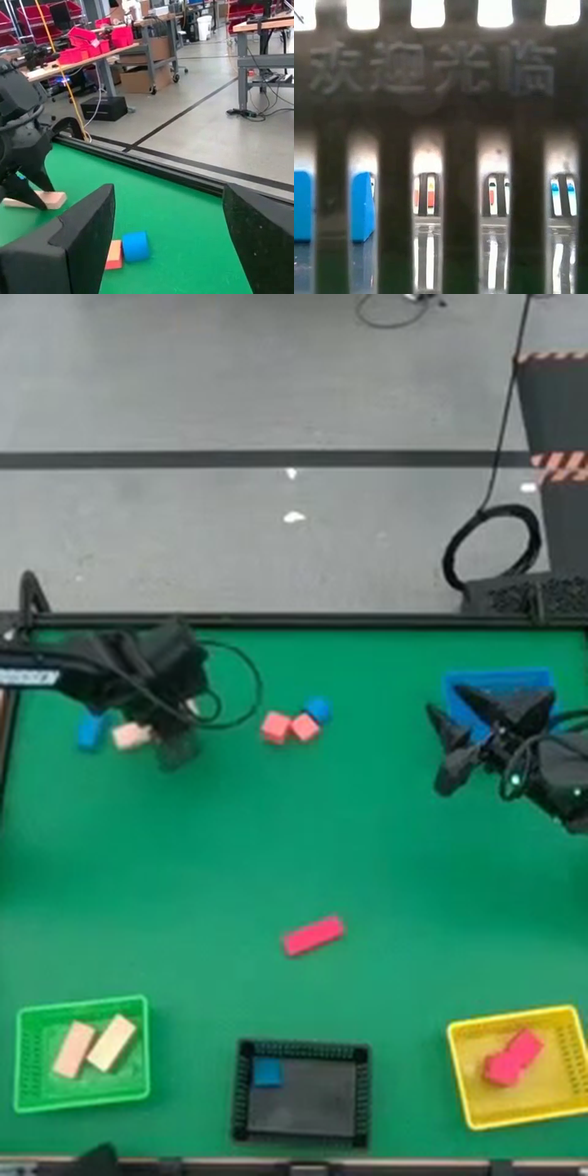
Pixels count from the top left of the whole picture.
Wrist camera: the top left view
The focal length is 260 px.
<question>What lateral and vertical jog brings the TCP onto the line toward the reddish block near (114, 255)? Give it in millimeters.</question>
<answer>44 mm left and 173 mm down to line up with the reddish block near (114, 255).</answer>
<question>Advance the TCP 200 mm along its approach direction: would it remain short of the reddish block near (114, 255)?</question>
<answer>No</answer>
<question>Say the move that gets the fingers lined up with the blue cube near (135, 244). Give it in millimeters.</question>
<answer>Correction is 19 mm left and 163 mm down.</answer>
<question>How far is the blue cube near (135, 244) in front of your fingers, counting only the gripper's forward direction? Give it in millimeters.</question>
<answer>160 mm ahead.</answer>
